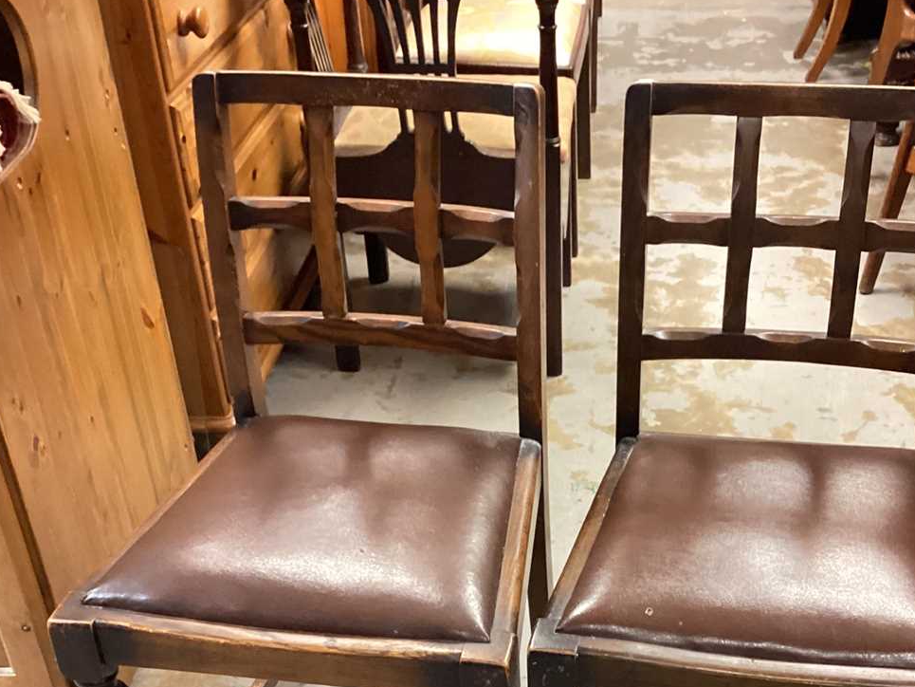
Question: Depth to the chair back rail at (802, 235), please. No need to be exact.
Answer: 1.7 m.

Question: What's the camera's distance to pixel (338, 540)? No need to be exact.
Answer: 1.6 m.

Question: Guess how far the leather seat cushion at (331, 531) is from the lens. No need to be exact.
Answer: 1.6 m.

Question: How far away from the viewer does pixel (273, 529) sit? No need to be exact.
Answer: 1.6 m.

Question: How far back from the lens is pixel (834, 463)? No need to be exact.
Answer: 1.7 m.

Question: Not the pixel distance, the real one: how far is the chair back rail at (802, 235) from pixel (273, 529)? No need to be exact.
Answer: 0.6 m.

